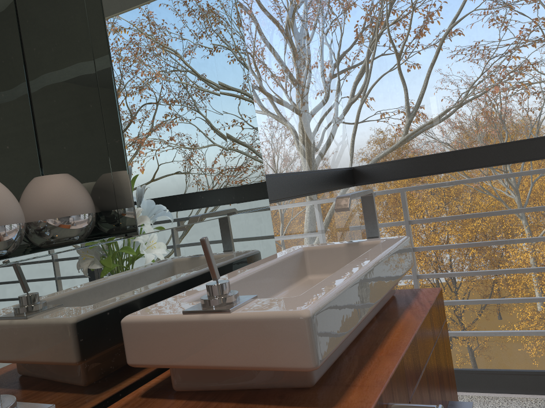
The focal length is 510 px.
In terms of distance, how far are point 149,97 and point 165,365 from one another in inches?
21.7

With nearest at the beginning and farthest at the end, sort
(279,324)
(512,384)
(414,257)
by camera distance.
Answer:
(279,324), (512,384), (414,257)

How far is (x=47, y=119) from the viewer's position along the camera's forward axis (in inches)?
42.2

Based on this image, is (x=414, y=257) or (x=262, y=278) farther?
(x=414, y=257)

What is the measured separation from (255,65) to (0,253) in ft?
34.1

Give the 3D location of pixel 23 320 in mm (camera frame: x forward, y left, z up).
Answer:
(769, 374, -176)

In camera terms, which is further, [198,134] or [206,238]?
[198,134]

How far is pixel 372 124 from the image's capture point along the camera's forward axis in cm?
475

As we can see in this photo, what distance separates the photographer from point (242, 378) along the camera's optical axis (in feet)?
2.80

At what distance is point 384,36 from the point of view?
473 cm

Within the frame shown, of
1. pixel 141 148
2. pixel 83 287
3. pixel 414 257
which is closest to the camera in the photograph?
pixel 83 287

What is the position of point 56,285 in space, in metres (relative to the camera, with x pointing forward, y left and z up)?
(0.83, 0.35, -0.13)

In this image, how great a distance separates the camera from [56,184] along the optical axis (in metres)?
0.92

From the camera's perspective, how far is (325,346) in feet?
2.46

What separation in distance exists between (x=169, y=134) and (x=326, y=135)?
10.7 ft

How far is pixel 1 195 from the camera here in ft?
2.62

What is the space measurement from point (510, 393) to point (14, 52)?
2268 mm

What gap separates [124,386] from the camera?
935 millimetres

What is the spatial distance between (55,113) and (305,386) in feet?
2.41

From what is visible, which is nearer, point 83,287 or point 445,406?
point 83,287

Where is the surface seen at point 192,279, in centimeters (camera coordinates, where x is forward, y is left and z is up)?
(116, 18, -17)

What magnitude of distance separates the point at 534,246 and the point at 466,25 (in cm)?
3068

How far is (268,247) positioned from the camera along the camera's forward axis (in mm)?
1513
